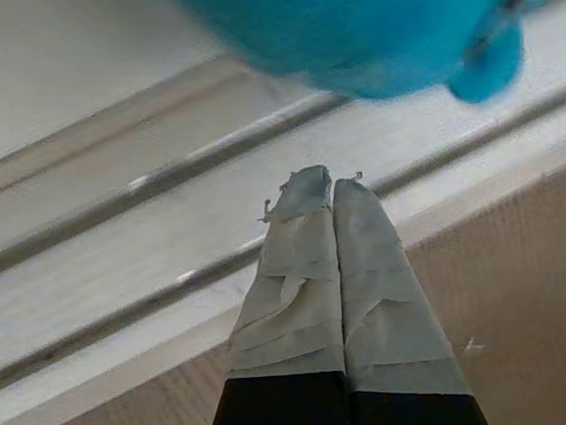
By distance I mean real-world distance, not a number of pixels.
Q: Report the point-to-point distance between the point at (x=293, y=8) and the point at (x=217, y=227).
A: 99 millimetres.
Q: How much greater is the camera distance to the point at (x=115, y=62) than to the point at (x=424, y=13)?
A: 57 millimetres.
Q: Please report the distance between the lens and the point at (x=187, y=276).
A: 203 millimetres.
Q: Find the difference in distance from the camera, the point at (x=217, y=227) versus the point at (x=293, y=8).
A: 82 millimetres.
